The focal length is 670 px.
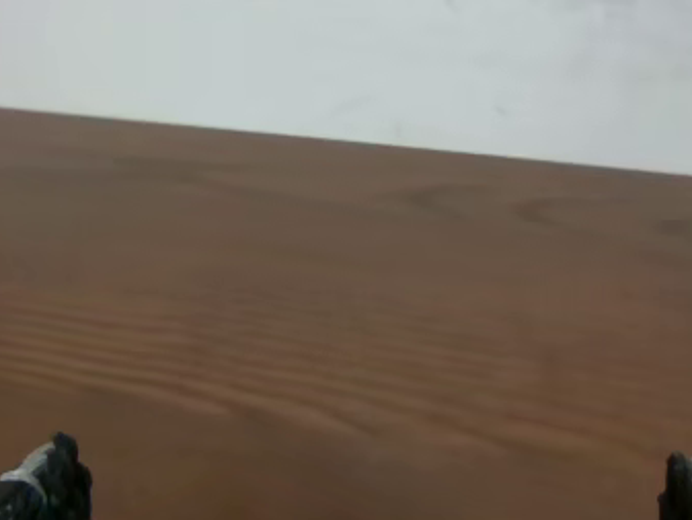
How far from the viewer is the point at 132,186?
53.5 centimetres

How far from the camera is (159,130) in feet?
2.086

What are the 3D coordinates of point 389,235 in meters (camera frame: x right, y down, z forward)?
(0.031, -0.018, 0.478)

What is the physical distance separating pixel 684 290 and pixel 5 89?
628 millimetres

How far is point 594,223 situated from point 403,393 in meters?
0.247

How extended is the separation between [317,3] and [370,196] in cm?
17.6

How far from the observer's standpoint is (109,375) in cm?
35.2

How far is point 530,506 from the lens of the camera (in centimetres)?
28.5

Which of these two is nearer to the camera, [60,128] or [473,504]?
[473,504]

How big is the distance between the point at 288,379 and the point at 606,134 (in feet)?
1.267

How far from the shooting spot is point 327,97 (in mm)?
607

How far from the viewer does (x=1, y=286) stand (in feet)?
1.368

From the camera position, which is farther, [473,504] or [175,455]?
[175,455]

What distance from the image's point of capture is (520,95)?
22.63 inches

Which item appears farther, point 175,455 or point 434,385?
point 434,385

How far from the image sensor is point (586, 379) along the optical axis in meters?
0.354

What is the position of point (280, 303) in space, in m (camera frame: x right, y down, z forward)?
(-0.039, 0.026, 0.408)

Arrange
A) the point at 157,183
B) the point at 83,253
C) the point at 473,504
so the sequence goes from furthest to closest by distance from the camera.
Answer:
the point at 157,183 → the point at 83,253 → the point at 473,504

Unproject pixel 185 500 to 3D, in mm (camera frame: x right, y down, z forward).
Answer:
(-68, 102, 287)

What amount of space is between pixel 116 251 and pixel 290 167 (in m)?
0.175

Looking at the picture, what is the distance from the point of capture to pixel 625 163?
588 mm

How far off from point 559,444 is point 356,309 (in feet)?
0.474

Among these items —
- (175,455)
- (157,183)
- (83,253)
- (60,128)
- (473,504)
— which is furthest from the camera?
(60,128)
